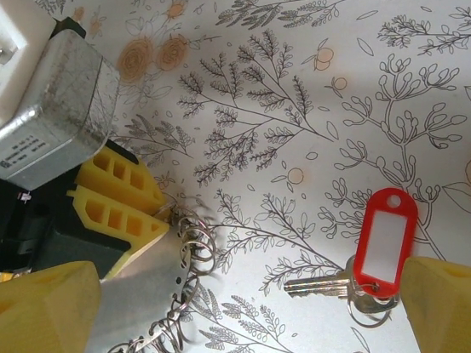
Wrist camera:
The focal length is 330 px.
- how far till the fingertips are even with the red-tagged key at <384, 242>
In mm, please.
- Around 48 millimetres to go.
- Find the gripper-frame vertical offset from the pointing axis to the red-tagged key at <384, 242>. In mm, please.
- You'd move 31 millimetres down.
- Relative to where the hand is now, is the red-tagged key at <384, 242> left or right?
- Right, no doubt.
